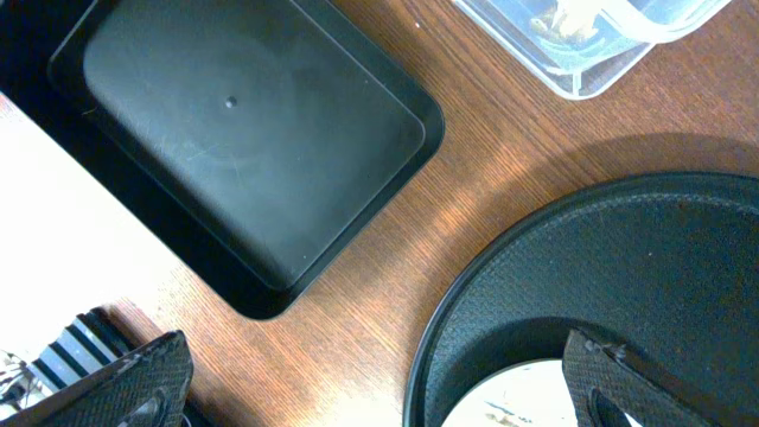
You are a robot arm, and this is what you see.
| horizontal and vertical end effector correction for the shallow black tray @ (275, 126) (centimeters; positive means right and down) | [-7.6, -0.6] |
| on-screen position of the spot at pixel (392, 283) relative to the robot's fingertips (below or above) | above |
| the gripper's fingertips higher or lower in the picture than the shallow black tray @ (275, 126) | lower |
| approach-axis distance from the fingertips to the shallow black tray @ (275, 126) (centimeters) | 20.8 |
